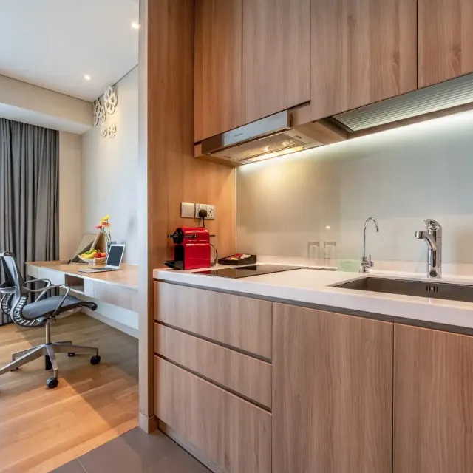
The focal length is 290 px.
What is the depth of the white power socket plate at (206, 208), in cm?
187.0
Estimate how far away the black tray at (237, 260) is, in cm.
188.2
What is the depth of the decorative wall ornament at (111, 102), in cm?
336.5
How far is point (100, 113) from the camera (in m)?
3.65
